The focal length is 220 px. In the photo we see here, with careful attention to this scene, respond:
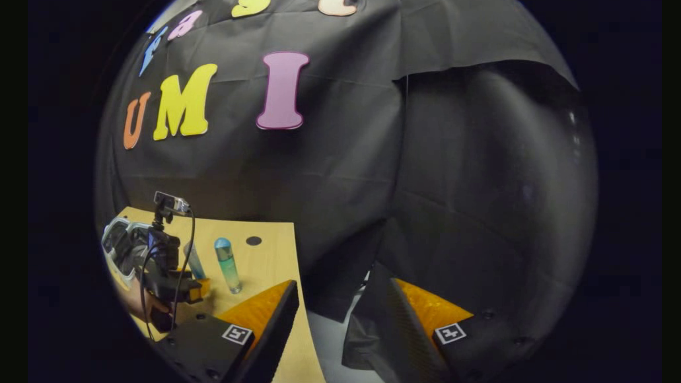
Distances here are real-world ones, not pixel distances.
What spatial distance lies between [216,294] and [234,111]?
0.652 m

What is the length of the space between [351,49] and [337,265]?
1.060 meters

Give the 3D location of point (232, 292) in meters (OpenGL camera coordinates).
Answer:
(-0.271, -0.278, -0.430)

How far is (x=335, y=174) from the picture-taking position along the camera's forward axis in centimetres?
81.4

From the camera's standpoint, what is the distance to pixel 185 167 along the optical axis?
26.25 inches

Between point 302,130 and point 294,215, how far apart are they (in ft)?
1.199

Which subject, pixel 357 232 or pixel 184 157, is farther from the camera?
pixel 357 232

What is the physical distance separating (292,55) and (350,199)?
67.0cm

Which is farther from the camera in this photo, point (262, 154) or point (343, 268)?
point (343, 268)

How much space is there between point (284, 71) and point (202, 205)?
0.643 metres

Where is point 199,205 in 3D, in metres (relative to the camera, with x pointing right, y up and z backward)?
(-0.557, -0.050, -0.721)

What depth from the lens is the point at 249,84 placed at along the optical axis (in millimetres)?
630

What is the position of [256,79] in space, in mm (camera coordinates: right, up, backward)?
(-294, 453, -630)

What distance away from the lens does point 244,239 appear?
0.675 m

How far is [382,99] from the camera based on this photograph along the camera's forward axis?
2.502ft

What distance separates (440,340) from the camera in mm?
57

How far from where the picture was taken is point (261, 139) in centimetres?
70.6

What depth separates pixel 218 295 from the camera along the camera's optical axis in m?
0.412

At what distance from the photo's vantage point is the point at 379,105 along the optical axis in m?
0.769

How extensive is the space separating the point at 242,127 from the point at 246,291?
1.949 ft

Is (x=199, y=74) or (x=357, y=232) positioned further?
(x=357, y=232)
